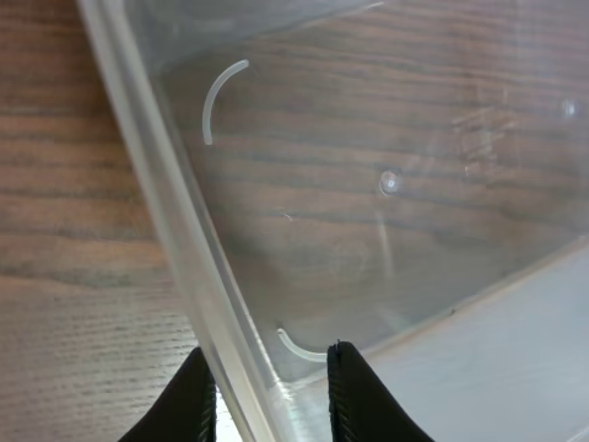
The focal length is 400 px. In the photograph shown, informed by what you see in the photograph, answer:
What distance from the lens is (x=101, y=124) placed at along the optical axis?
0.16 meters

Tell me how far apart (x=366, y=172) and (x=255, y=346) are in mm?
99

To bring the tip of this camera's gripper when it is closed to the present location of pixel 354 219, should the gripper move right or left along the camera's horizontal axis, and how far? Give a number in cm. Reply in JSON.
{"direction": "right", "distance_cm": 3.1}

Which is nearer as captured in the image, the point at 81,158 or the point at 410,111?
the point at 81,158

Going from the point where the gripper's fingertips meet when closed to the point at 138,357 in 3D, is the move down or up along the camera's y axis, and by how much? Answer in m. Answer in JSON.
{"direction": "down", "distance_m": 0.026}

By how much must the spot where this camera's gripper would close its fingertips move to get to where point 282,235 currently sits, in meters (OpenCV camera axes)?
(-0.004, -0.027, 0.090)

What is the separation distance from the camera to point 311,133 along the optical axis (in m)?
0.18

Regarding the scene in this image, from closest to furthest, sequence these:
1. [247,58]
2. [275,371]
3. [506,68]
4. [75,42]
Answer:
[75,42]
[247,58]
[275,371]
[506,68]

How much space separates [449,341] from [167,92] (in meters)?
0.19

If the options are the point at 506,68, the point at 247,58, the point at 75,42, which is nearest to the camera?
the point at 75,42

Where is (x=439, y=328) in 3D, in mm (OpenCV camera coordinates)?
(79, 59, 217)

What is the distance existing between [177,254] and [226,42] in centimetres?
9.2

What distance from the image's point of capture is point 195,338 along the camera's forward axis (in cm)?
17.9

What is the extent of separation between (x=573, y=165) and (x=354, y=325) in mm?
165

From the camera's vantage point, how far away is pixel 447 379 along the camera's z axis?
221mm

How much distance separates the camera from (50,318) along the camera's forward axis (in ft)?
0.52

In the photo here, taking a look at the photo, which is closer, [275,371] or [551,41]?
[275,371]

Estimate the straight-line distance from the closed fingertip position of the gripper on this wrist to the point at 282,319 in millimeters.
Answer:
96

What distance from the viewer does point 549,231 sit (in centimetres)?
23.7

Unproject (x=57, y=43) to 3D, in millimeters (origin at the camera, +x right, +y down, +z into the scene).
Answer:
(-90, -67, 148)

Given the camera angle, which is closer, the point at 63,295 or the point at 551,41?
the point at 63,295

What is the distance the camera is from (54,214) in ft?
0.51

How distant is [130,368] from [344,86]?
159 millimetres

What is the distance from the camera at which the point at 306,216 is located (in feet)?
0.62

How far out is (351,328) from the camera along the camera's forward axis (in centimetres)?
20.3

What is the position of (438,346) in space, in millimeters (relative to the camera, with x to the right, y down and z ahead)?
(79, 69, 217)

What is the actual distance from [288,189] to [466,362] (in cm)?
14.3
